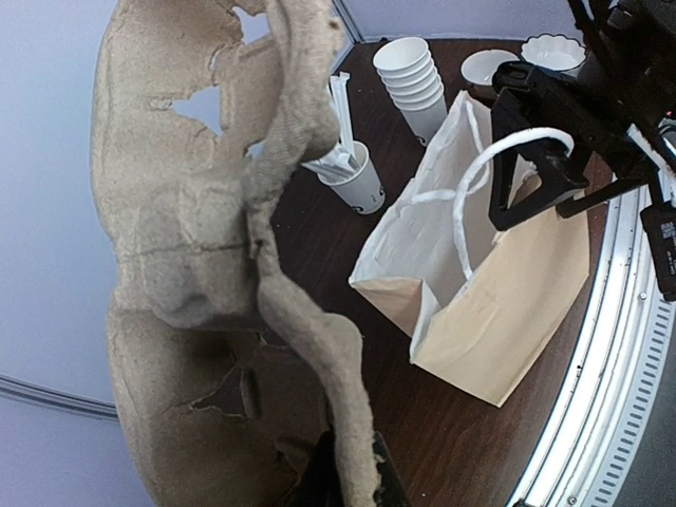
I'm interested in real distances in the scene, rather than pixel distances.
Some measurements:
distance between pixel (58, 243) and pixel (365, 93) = 0.727 m
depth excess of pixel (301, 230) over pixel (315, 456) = 0.595 m
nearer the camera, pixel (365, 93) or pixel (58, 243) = pixel (58, 243)
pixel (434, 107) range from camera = 0.524 m
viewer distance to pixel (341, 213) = 0.644 m
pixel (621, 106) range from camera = 0.134 m
